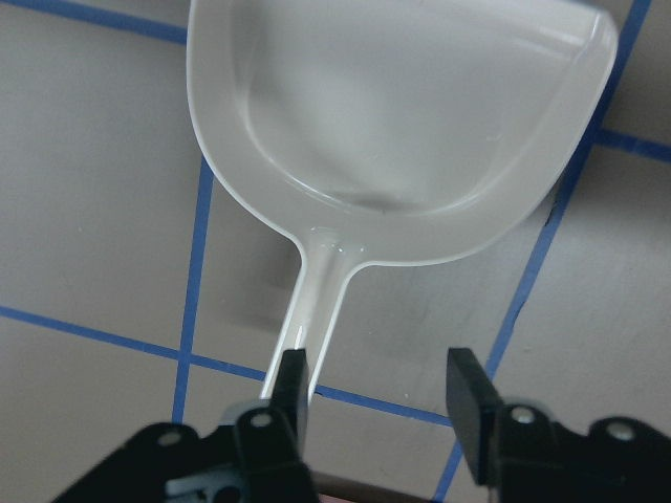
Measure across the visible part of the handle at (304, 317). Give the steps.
True size ≈ 3.0 cm
Edges: (287, 311), (333, 328)
Size in the image = sqrt((333 - 287)^2 + (328 - 311)^2) = 49 px
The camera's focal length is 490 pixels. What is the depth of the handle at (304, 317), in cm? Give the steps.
Depth = focal length * true size / size in the image = 490 * 3.0 / 49 = 30.0 cm
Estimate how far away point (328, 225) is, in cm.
30.3
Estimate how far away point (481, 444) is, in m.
0.121
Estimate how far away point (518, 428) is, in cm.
10.3
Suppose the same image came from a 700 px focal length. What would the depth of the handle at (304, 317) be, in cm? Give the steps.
Depth = focal length * true size / size in the image = 700 * 3.0 / 49 = 42.9 cm
